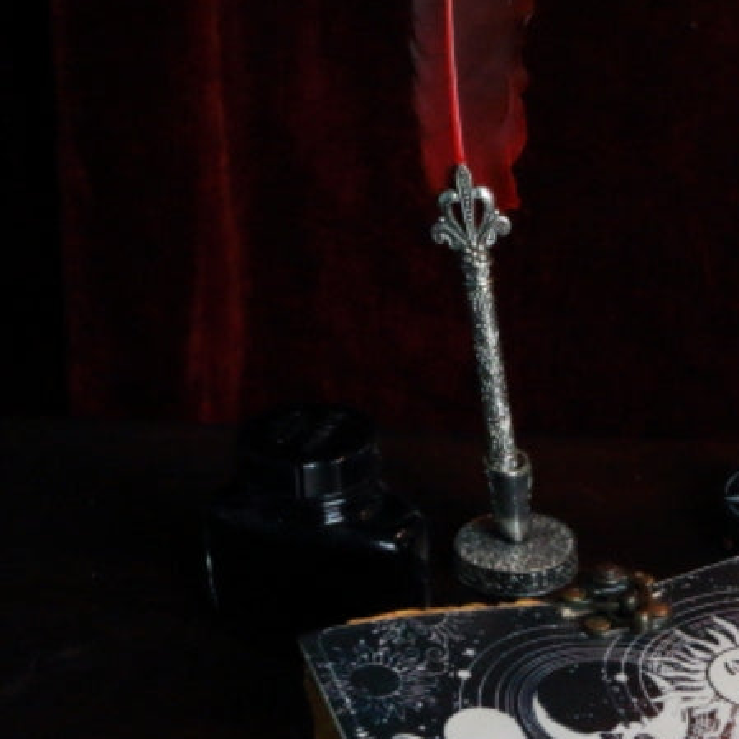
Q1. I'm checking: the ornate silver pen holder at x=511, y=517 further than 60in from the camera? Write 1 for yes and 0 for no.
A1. 0

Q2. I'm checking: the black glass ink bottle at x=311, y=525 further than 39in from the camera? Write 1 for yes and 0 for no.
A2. 0

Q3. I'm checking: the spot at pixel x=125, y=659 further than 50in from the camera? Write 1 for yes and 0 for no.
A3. 0

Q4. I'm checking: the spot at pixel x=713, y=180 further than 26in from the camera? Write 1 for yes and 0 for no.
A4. 1

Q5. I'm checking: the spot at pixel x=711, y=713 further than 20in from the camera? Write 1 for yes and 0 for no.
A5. 1

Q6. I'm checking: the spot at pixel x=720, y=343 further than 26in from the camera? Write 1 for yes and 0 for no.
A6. 1

